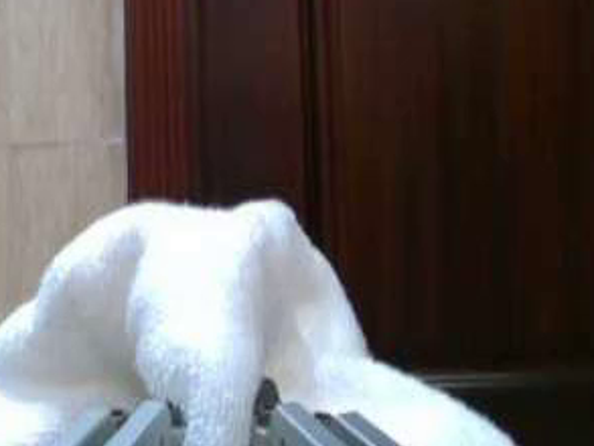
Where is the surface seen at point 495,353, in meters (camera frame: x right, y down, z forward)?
(0.208, 0.105, 0.769)

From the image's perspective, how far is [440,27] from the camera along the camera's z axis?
2.539ft

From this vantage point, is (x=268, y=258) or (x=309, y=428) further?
(x=268, y=258)

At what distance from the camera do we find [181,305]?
0.191 meters

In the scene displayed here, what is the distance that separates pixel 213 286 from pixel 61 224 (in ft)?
1.574

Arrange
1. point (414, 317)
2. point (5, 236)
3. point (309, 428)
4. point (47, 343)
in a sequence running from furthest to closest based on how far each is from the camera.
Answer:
point (414, 317), point (5, 236), point (47, 343), point (309, 428)

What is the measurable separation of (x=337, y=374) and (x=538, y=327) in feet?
1.983

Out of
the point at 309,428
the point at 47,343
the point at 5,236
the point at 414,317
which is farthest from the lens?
the point at 414,317

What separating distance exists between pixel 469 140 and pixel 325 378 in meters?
0.588

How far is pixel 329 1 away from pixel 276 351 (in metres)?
0.585

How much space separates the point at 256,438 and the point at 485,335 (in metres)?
0.619

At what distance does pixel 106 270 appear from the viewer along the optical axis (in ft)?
0.661

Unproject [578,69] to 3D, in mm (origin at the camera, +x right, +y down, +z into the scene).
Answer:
(305, -128, 792)

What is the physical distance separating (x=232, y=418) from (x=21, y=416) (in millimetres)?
68

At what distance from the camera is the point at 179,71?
2.043ft

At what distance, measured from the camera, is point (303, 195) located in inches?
29.14

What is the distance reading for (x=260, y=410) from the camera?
0.191 meters

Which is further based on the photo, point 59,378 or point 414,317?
point 414,317

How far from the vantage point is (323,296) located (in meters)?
0.238

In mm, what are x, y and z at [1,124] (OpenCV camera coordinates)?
(-302, -74, 631)

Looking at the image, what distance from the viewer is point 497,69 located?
780 mm

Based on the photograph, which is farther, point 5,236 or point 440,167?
point 440,167

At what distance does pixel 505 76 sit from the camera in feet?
2.562
